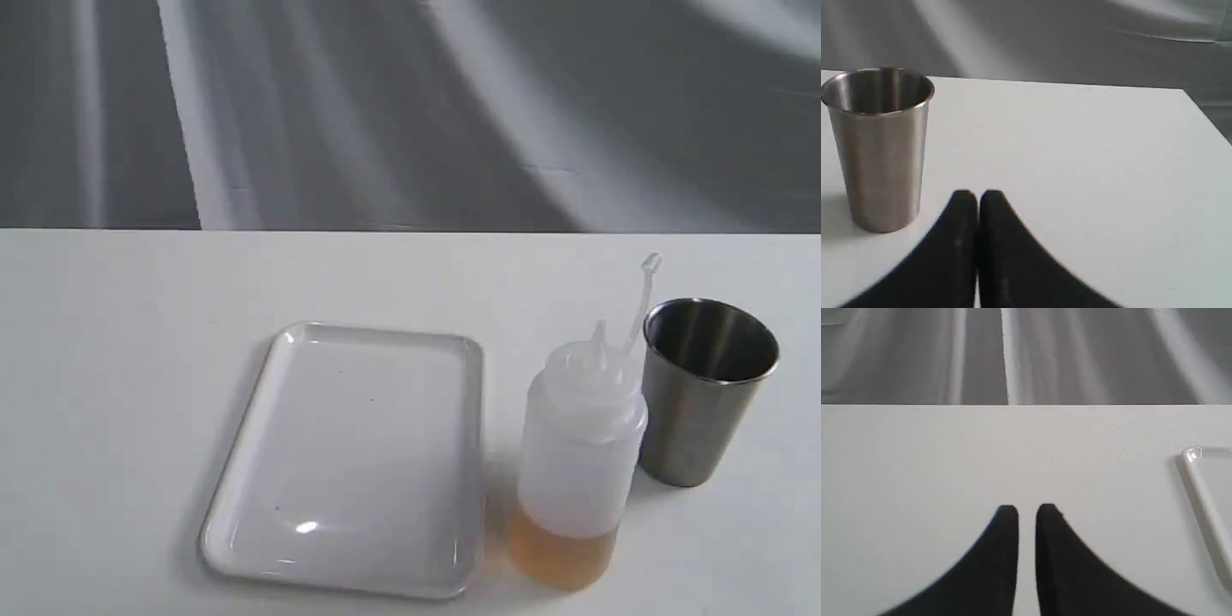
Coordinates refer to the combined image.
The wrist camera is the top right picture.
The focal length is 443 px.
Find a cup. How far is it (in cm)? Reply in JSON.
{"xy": [878, 150], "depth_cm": 33.6}
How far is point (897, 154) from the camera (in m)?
0.347
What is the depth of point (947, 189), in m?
0.452
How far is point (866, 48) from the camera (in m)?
0.982
